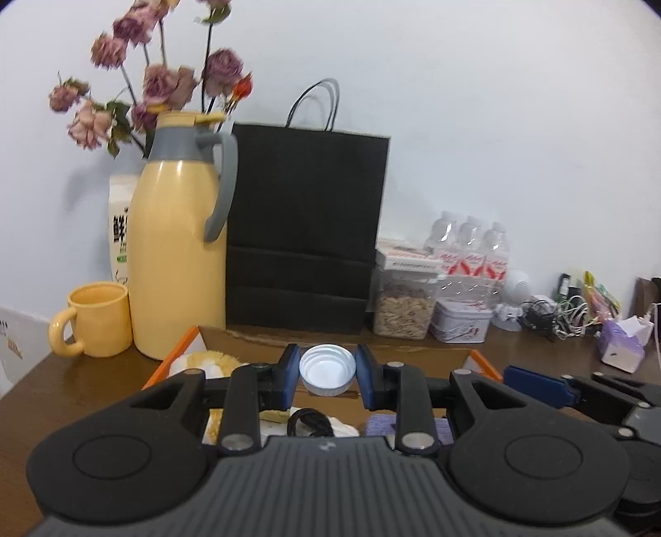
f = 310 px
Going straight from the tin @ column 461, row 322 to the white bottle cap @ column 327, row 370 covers 45.2 cm.
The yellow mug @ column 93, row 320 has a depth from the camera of 30.7 cm.
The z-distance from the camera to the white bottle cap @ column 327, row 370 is 12.7 cm.
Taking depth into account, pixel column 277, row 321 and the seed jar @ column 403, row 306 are 21.2 cm apart.
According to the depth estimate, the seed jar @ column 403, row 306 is 50.3 cm from the camera.
